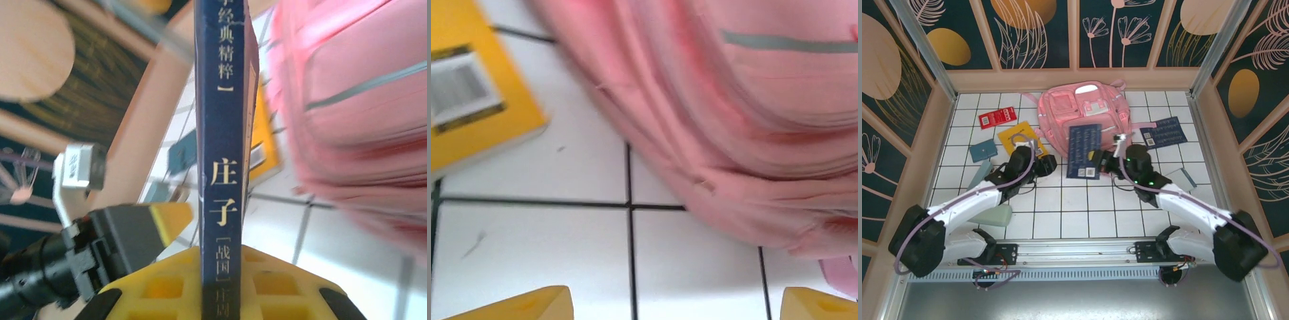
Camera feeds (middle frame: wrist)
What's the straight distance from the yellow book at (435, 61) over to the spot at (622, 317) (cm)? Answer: 16.0 cm
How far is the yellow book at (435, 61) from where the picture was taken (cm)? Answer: 18.6 cm
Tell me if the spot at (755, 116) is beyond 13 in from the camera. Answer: No
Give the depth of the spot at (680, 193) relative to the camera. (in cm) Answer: 23.0 cm
